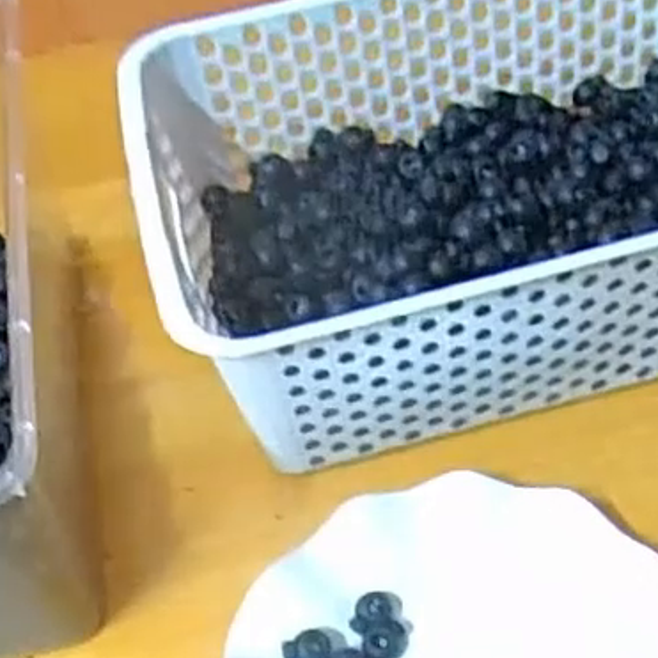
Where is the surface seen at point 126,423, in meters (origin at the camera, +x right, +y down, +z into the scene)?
(-0.098, 0.047, 0.554)

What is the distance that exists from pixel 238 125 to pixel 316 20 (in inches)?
2.58

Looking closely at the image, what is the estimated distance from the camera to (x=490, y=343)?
1.506 ft

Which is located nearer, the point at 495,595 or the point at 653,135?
the point at 495,595

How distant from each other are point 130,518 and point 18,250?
0.148m

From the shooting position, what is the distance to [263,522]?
1.691 feet

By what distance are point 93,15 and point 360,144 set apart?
24.2 cm

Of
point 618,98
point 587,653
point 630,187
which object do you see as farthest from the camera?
point 618,98

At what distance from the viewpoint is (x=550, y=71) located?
1.978 feet

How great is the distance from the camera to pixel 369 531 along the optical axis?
0.469 meters

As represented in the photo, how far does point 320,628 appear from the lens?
44.8cm

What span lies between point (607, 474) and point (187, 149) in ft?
0.892

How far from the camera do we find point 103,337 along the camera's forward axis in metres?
0.591

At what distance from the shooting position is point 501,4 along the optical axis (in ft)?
1.888

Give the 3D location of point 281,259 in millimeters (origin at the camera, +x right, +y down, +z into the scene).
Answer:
(-22, -31, 539)

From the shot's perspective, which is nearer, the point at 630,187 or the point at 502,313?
the point at 502,313

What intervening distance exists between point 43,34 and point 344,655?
1.540 ft

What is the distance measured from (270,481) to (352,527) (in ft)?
0.233

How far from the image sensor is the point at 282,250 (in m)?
0.543

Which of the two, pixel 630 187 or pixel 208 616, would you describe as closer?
pixel 208 616

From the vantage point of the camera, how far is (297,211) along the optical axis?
562 millimetres

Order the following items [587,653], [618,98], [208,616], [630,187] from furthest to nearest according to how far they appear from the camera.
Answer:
1. [618,98]
2. [630,187]
3. [208,616]
4. [587,653]

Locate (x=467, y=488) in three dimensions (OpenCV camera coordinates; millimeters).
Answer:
(59, 68, 469)
